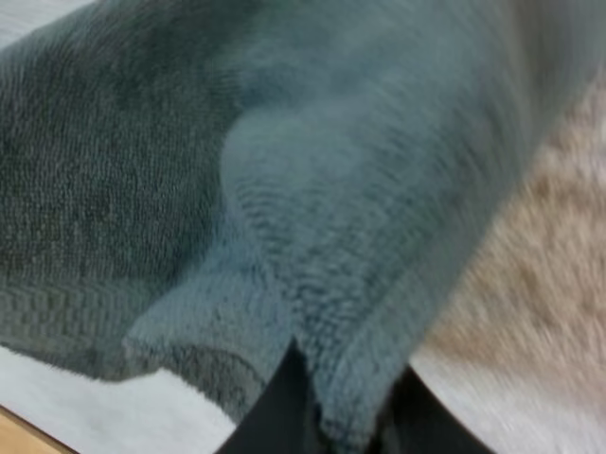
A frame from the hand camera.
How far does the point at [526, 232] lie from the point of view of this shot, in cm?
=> 22 cm
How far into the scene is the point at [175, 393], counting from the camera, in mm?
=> 308 mm
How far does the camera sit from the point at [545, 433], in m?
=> 0.22 m
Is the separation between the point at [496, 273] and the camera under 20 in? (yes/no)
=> yes
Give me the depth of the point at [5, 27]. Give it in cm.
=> 36 cm
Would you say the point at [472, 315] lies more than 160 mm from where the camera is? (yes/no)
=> yes
